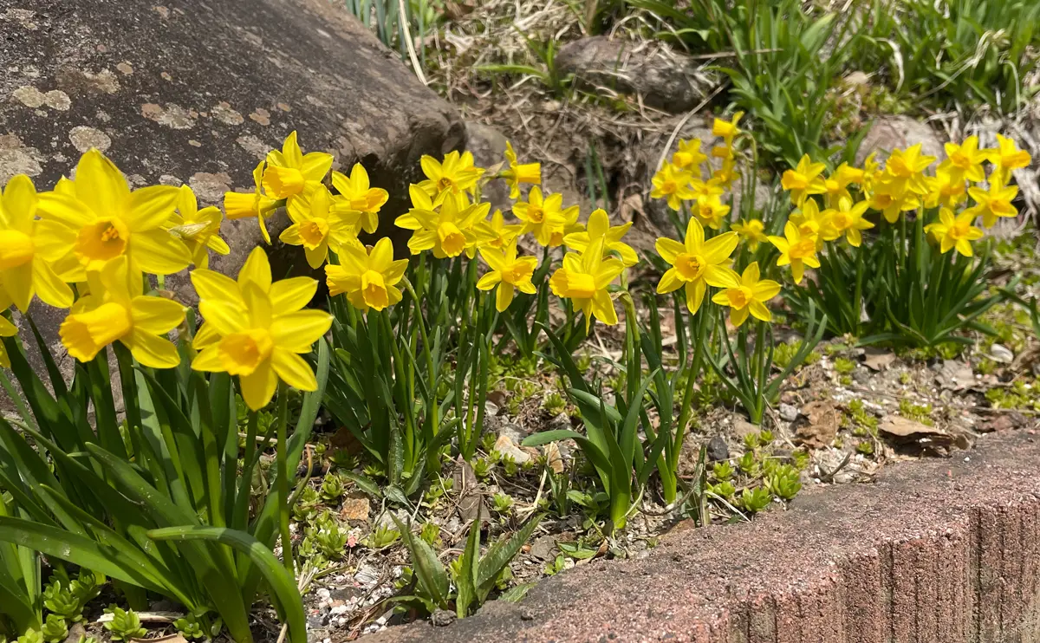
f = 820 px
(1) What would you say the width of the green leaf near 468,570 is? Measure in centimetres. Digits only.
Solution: 0.9
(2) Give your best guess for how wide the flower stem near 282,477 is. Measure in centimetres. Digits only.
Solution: 0.4
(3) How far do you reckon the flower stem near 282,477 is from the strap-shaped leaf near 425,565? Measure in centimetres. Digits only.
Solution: 8.9
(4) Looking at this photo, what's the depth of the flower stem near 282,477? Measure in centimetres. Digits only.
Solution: 36.1
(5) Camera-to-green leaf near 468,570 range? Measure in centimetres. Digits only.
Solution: 41.3
